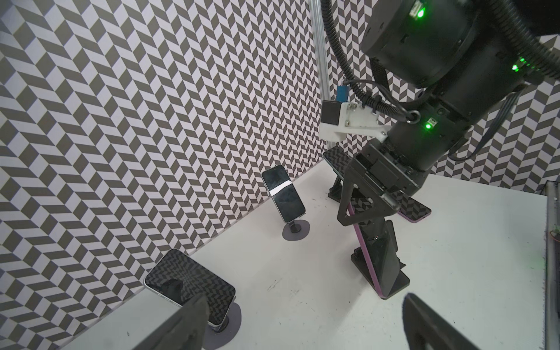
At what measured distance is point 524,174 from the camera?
56.5 centimetres

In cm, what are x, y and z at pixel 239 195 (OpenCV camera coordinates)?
(-22.5, 1.4, 71.1)

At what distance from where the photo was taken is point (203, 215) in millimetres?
630

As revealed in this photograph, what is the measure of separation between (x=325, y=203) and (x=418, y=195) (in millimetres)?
282

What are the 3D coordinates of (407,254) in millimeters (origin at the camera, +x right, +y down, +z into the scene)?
(237, 132, 450)

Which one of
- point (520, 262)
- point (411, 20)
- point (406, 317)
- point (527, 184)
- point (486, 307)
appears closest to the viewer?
point (406, 317)

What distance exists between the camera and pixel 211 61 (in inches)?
21.28

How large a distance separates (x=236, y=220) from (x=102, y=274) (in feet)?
1.17

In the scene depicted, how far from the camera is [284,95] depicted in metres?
0.74

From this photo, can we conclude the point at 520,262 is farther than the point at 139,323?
No

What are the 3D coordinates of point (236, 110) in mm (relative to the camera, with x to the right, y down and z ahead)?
(-209, -244, 630)

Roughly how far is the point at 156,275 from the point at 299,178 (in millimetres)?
590

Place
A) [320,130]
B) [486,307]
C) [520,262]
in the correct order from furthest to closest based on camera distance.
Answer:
[520,262] > [486,307] > [320,130]

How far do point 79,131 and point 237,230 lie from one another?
1.353 ft

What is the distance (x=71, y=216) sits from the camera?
0.42m

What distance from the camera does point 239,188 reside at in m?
0.70

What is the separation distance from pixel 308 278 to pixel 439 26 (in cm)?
43.8

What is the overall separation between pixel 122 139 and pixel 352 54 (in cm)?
75.9

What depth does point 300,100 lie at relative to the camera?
804 mm

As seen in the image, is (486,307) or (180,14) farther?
(180,14)

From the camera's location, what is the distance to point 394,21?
13.5 cm

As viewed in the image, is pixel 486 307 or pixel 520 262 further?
pixel 520 262

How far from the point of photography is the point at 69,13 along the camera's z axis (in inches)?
14.12
